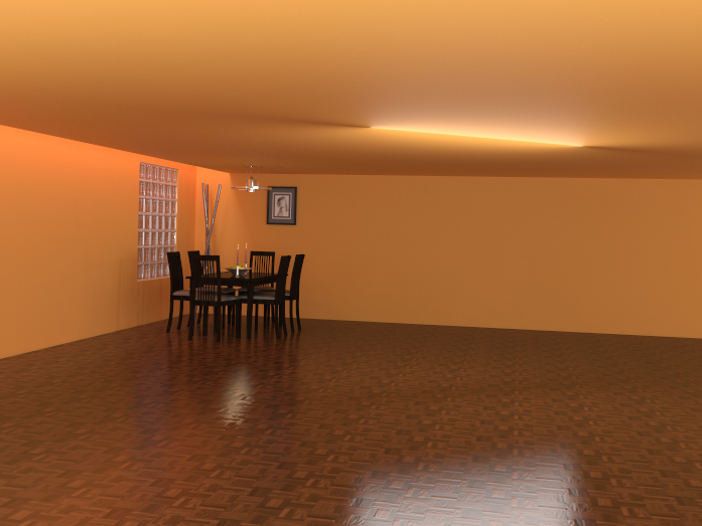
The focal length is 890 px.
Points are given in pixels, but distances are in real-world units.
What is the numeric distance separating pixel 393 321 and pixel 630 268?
2.70m

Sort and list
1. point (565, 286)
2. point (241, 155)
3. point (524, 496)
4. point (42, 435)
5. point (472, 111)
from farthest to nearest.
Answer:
point (565, 286)
point (241, 155)
point (472, 111)
point (42, 435)
point (524, 496)

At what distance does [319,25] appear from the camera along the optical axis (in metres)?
2.82

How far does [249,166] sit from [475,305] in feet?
9.94

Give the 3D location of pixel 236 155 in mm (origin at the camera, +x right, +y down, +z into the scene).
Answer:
(-1038, -974, 8023)

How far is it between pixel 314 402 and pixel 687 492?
233 cm

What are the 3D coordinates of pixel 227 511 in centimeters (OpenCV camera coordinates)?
(-46, 93, 334)

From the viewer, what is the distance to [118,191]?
342 inches

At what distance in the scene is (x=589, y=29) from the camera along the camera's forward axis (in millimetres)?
2811

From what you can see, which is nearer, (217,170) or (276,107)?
(276,107)

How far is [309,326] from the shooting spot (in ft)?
32.1

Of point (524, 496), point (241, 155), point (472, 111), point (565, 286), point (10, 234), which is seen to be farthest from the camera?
point (565, 286)

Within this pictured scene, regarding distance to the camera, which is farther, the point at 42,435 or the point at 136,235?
the point at 136,235

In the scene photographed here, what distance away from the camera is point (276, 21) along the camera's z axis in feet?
9.12

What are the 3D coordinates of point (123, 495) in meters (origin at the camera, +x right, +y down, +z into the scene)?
(-0.89, 0.91, 3.49)

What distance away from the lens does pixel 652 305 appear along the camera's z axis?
9.90 meters

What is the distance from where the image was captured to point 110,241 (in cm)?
857

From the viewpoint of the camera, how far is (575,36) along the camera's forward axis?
291 cm

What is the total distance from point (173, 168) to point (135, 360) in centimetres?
370

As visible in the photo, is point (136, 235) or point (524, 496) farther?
point (136, 235)

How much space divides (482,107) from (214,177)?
261 inches

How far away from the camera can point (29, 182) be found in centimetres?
710

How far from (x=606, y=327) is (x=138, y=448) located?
6930 millimetres
